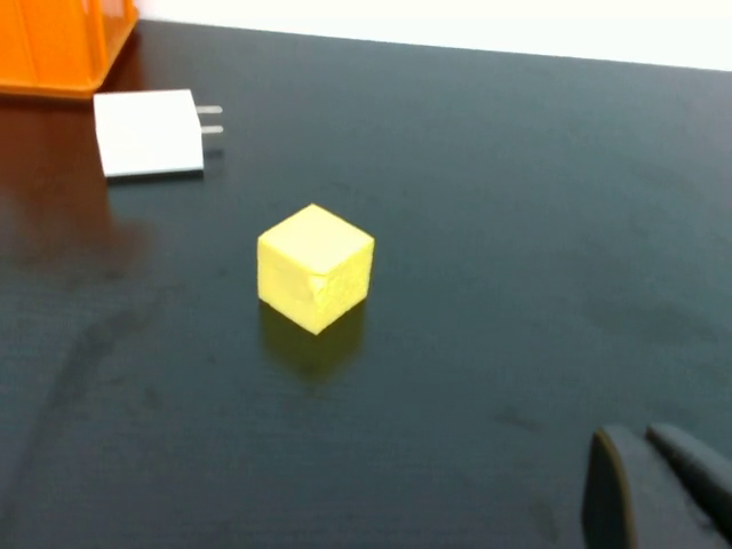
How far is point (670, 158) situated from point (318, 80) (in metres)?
0.246

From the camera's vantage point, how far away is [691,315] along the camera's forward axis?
343mm

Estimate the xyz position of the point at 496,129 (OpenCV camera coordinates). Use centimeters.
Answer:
(8.9, -10.8, 46.8)

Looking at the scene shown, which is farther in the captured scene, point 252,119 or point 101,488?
point 252,119

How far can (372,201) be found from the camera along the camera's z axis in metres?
0.390

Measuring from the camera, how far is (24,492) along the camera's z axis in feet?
0.782

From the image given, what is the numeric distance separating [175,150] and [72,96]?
10.9cm

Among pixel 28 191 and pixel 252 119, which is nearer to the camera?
pixel 28 191

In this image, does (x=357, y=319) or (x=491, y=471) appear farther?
(x=357, y=319)

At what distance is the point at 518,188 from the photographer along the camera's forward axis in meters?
0.416

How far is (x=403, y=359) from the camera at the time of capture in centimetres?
30.1

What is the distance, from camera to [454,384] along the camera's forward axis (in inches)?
11.55

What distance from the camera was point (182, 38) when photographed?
0.522 metres

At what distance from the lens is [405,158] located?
0.429 m

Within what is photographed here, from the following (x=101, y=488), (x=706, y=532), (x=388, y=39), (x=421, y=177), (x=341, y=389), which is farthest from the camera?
(x=388, y=39)

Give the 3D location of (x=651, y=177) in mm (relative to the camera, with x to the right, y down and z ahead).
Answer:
(181, -71, 441)

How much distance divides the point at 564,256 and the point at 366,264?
0.121 m

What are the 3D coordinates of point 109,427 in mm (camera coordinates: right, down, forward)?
(-95, 51, 261)

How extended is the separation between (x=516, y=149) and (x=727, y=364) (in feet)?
0.635

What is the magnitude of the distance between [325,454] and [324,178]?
0.189 m

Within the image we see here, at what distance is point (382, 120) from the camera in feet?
1.514

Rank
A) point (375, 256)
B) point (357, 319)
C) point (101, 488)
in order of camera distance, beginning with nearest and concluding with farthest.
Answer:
1. point (101, 488)
2. point (357, 319)
3. point (375, 256)

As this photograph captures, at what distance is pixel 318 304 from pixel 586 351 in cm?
12.4
